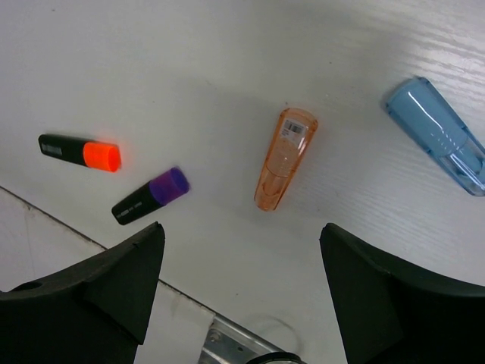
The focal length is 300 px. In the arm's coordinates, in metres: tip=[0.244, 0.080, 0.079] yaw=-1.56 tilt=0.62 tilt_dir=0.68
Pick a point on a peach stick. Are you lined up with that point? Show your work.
Peach stick: pixel (284, 159)
Spot straight below the gripper: (289, 174)
Gap right in the image ≈ -0.004 m
Gap up in the image ≈ 0.012 m
Image right, in the arm's axes = (cos(yaw), sin(yaw)) = (cos(-1.56), sin(-1.56)) = (0.011, -1.000)
Image up, in the arm's axes = (-sin(yaw), cos(yaw)) = (1.000, 0.011)
Move = gap right * image right + gap up * image up = -0.004 * (0.011, -1.000) + 0.012 * (1.000, 0.011) = (0.012, 0.004) m
Target = tip + move = (0.244, 0.080) + (0.012, 0.004) = (0.256, 0.084) m
Length of the move = sqrt(0.012^2 + 0.004^2) = 0.013 m
Lined up (within 0.02 m)? 0.013 < 0.02, so yes
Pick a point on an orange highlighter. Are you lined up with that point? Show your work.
Orange highlighter: pixel (80, 151)
Spot straight below the gripper: (289, 174)
Gap right in the image ≈ -0.212 m
Gap up in the image ≈ -0.003 m
Image right, in the arm's axes = (cos(yaw), sin(yaw)) = (cos(-1.56), sin(-1.56)) = (0.011, -1.000)
Image up, in the arm's axes = (-sin(yaw), cos(yaw)) = (1.000, 0.011)
Move = gap right * image right + gap up * image up = -0.212 * (0.011, -1.000) + (-0.003) * (1.000, 0.011) = (-0.005, 0.212) m
Target = tip + move = (0.244, 0.080) + (-0.005, 0.212) = (0.239, 0.292) m
Length of the move = sqrt((-0.005)^2 + 0.212^2) = 0.212 m
Lined up (within 0.02 m)? 0.212 >= 0.02, so no
